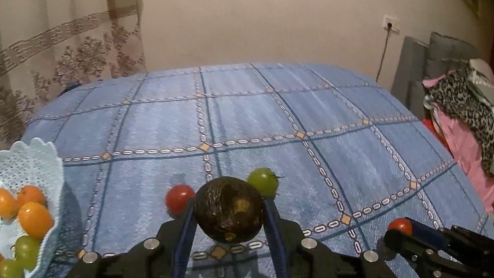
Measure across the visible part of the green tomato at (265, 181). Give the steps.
Actual span ~ 2.9 cm
Opposite edges: (253, 170), (276, 191)
Span in pixels = sqrt((276 - 253)**2 + (191 - 170)**2) = 31 px
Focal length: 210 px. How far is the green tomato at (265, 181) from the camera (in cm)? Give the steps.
Distance from the camera = focal length * actual span / span in pixels = 210 * 2.9 / 31 = 19.6 cm
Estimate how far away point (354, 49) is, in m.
1.006
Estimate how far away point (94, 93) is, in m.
0.369
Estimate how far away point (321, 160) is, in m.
0.236
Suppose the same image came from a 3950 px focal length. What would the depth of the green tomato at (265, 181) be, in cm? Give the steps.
Distance from the camera = focal length * actual span / span in pixels = 3950 * 2.9 / 31 = 369.5 cm
